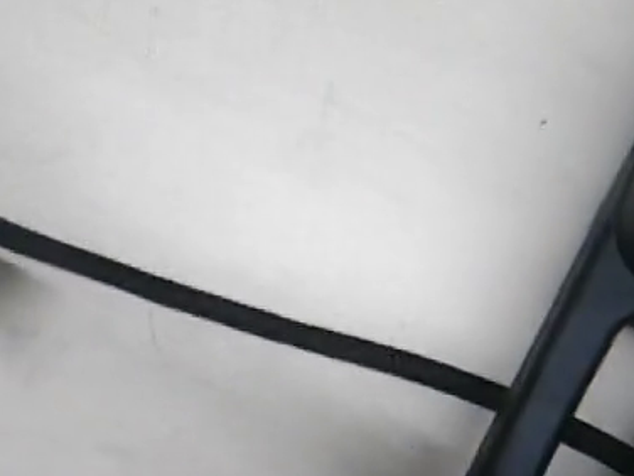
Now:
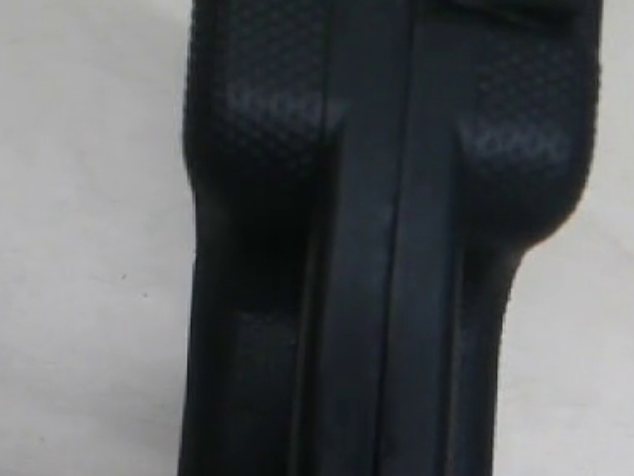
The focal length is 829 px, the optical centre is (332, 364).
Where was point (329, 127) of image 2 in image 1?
moved
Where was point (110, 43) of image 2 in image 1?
out of view
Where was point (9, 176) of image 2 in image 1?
out of view
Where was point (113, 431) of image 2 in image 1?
out of view
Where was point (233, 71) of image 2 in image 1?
moved
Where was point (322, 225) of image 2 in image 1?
moved
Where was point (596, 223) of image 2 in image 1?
out of view
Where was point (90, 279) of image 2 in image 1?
out of view
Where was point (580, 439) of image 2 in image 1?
out of view
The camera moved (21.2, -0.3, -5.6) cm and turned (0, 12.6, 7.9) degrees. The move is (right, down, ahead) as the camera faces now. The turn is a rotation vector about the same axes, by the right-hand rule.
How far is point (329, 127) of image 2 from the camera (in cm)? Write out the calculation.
Same point in image 1: it moved, so can't triangulate
Depth ≈ 11.0 cm
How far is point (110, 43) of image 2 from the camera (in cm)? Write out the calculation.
Same point in image 1: out of view, so can't triangulate
Depth ≈ 30.1 cm
